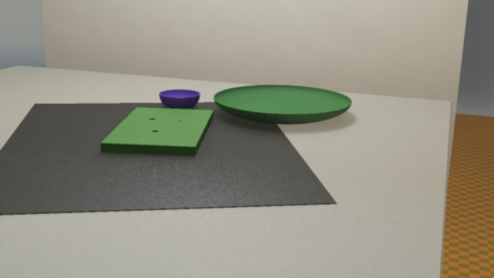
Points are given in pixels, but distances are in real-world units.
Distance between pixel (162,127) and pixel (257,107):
21.3cm
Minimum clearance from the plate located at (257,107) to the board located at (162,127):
1.0cm
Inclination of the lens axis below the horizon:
16 degrees
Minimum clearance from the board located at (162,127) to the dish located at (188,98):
3.0cm
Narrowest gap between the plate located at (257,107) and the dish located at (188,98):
2.4cm
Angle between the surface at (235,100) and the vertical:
65 degrees
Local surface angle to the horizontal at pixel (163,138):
0 degrees
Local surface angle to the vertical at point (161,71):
0 degrees
